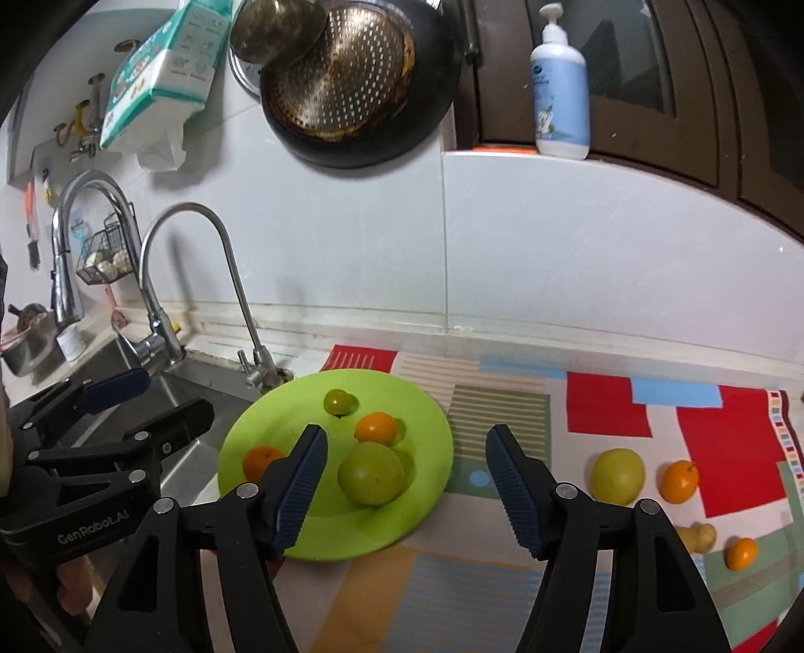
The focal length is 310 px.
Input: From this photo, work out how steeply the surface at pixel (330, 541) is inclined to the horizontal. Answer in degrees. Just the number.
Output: 17
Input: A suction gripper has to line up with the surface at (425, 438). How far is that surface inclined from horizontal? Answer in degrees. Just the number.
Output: 16
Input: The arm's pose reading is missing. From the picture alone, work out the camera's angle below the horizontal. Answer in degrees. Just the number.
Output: 30
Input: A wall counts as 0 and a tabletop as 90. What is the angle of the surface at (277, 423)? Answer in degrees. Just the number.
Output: 72
